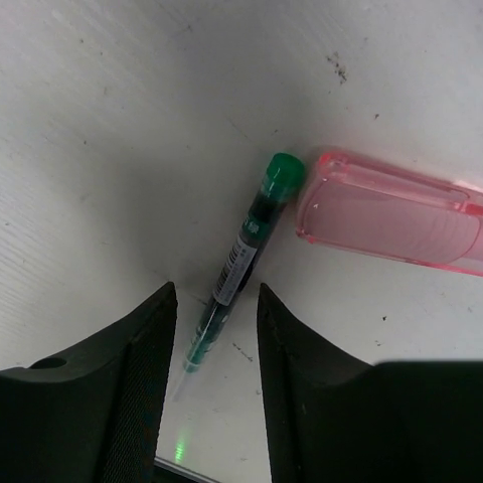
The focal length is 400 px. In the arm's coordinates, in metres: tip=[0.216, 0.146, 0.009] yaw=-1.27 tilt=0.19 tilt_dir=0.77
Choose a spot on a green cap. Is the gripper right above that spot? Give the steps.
Green cap: pixel (285, 176)
Spot straight below the gripper: (216, 291)
Gap right in the picture ≈ 0.021 m
Gap up in the picture ≈ 0.054 m
Picture right, in the arm's axes = (cos(yaw), sin(yaw)) = (cos(-1.27), sin(-1.27)) = (0.296, -0.955)
Picture up, in the arm's axes = (-sin(yaw), cos(yaw)) = (0.955, 0.296)
Move = gap right × picture right + gap up × picture up = 0.021 × (0.296, -0.955) + 0.054 × (0.955, 0.296) = (0.058, -0.004) m
Target = tip + move = (0.216, 0.146) + (0.058, -0.004) = (0.274, 0.142) m
Distance to move = √(0.058² + (-0.004)²) = 0.058 m
Lined up (within 0.02 m)? 0.058 ≥ 0.02, so no
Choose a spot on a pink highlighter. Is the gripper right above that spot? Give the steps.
Pink highlighter: pixel (363, 205)
Spot straight below the gripper: (216, 291)
Gap right in the picture ≈ 0.043 m
Gap up in the picture ≈ 0.050 m
Picture right, in the arm's axes = (cos(yaw), sin(yaw)) = (cos(-1.27), sin(-1.27)) = (0.296, -0.955)
Picture up, in the arm's axes = (-sin(yaw), cos(yaw)) = (0.955, 0.296)
Move = gap right × picture right + gap up × picture up = 0.043 × (0.296, -0.955) + 0.050 × (0.955, 0.296) = (0.060, -0.026) m
Target = tip + move = (0.216, 0.146) + (0.060, -0.026) = (0.276, 0.120) m
Distance to move = √(0.060² + (-0.026)²) = 0.065 m
Lined up (within 0.02 m)? 0.065 ≥ 0.02, so no
